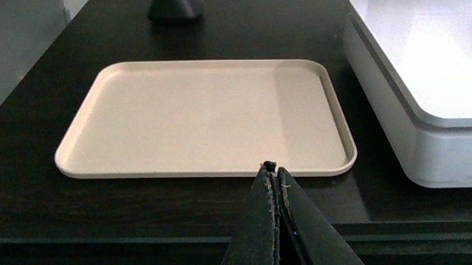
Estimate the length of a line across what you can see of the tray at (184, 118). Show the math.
True size ≈ 30.3 cm
Edge pixels: (73, 120), (343, 117)
Apparent size = √((343 - 73)² + (120 - 117)²) = 270 px
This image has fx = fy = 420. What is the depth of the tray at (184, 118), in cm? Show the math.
Distance = focal length × true size / apparent size = 420 × 30.3 / 270 = 47.1 cm
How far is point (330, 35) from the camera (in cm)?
67.4
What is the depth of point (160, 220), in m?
0.37
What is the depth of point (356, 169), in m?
0.42
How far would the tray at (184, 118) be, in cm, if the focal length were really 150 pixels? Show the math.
Distance = focal length × true size / apparent size = 150 × 30.3 / 270 = 16.8 cm
